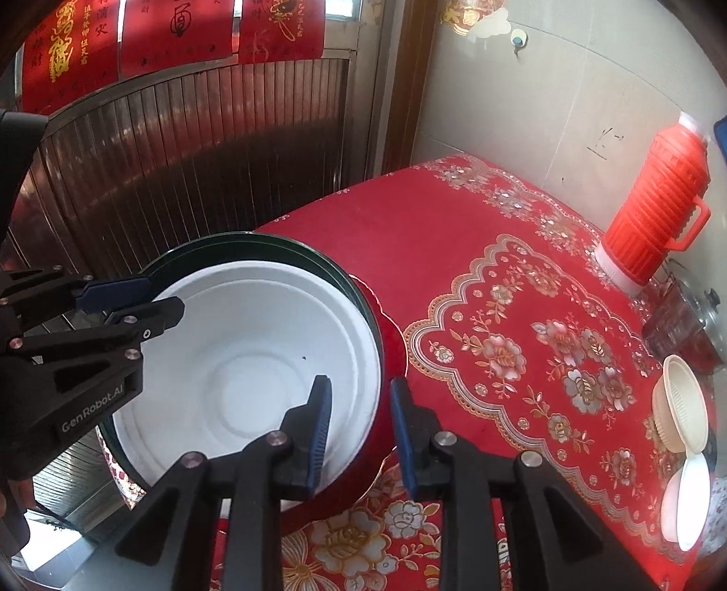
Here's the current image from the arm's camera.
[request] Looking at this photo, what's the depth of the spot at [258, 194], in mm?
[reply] Depth: 540 millimeters.
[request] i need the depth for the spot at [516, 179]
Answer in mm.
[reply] It's about 555 millimeters away.
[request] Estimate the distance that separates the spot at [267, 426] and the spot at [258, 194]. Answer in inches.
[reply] ~19.9 inches
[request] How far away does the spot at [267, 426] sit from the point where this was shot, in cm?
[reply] The camera is 15.6 centimeters from the spot at [267, 426].
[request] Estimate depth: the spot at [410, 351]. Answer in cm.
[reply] 23.3 centimeters.
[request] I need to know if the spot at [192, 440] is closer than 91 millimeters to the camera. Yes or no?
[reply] no
